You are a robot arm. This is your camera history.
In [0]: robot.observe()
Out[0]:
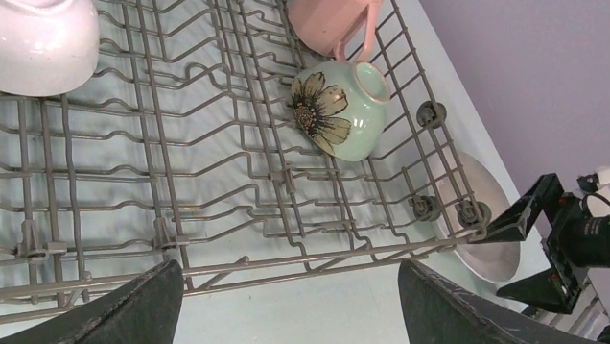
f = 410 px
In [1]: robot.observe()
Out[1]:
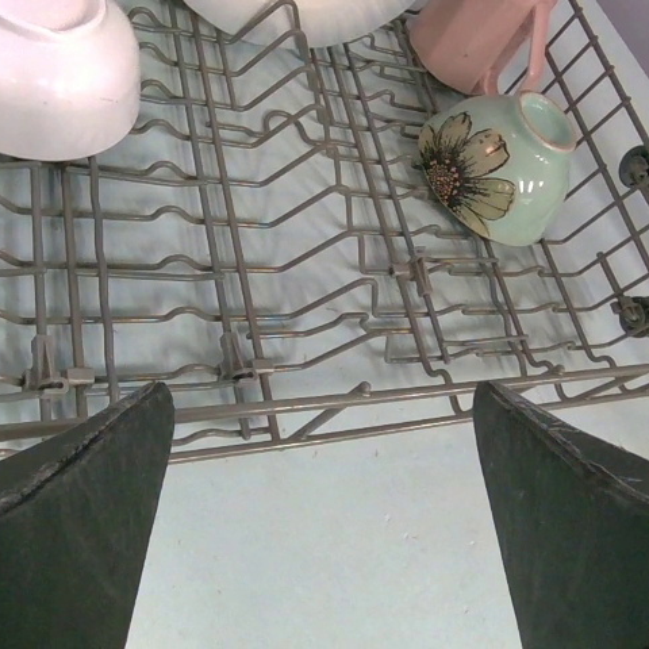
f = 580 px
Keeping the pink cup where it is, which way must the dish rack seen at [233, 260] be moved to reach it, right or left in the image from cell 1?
Right
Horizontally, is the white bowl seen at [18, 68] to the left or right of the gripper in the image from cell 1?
Left
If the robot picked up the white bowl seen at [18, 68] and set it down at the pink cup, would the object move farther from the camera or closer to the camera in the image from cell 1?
Farther
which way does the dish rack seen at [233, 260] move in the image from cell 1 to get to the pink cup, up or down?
Up
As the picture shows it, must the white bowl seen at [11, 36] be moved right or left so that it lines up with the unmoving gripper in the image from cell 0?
Right
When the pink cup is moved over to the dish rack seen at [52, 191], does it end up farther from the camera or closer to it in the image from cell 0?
Closer
